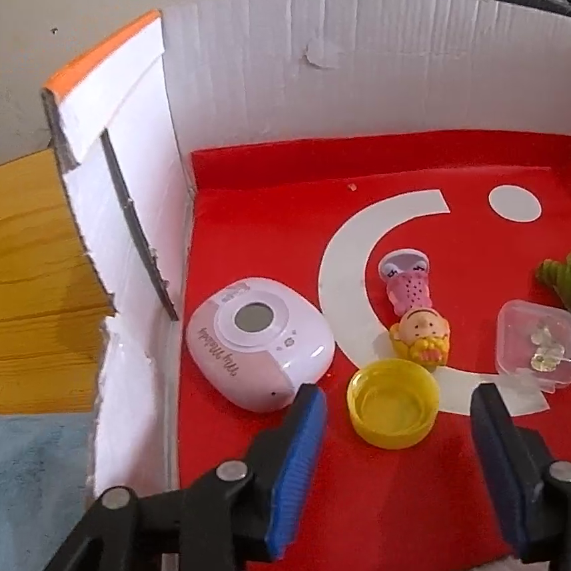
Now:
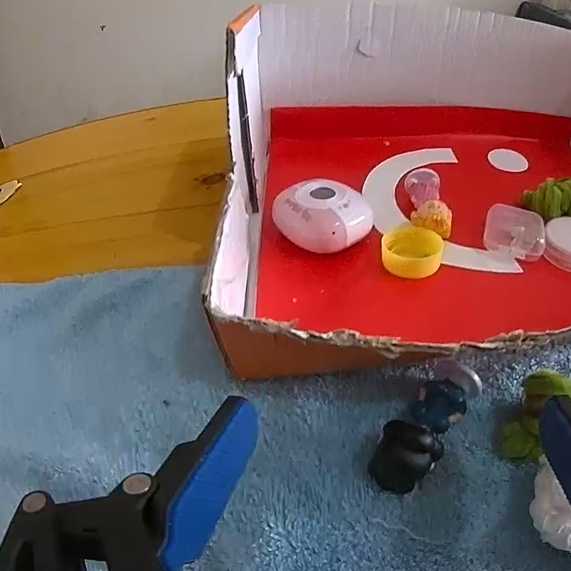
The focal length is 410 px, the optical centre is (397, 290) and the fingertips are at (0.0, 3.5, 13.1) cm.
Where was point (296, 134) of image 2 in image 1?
[229, 184]
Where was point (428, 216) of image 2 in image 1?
[415, 340]
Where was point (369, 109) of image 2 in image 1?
[328, 142]
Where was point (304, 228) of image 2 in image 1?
[230, 381]
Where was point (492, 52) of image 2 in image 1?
[495, 55]
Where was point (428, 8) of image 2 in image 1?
out of view
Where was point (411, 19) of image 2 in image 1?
[381, 13]
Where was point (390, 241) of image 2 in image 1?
[361, 385]
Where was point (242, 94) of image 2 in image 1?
[116, 172]
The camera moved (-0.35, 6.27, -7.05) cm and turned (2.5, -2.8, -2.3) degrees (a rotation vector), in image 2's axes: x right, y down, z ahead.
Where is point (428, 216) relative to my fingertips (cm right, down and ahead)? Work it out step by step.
Match in image 1: (415, 340)
Lens distortion: small
With the camera's turn undone = (415, 340) rotated by (-2.5, 2.8, 2.3) degrees = (433, 360)
Disparity in y = 360 - 216 = 144 px
Pixels from centre = 360 - 290 = 70 px
Depth = (focal length * move down - pixels from centre * move ahead) / disparity = (410 * 6.27 - 70 * (-7.05)) / 144 = (2570.7 - (-493.5)) / 144 = 3064.2 / 144 = 21.3 cm
Right of the camera = (x - centre x) * depth / focal length = (428 - 397) * 21.3 / 410 = 1.6 cm
Down from the camera = (y - centre y) * depth / focal length = (216 - 290) * 21.3 / 410 = -3.8 cm
From the fingertips = (right, down, depth) - fingertips = (1.6, -3.8, 21.3) - (0.0, 3.5, 13.1) = (1.6, -7.3, 8.2) cm
Between the fingers? no
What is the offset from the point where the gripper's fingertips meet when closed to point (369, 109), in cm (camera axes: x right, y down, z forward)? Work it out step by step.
Match in image 1: (328, 142)
Lens distortion: too large to triangulate
Depth by eye ≈ 28.0 cm
Right of the camera ≈ -2.1 cm
Down from the camera ≈ -13.3 cm
From the fingertips = (right, down, depth) - fingertips = (-2.1, -13.3, 28.0) - (0.0, 3.5, 13.1) = (-2.1, -16.8, 14.9) cm
Between the fingers? no
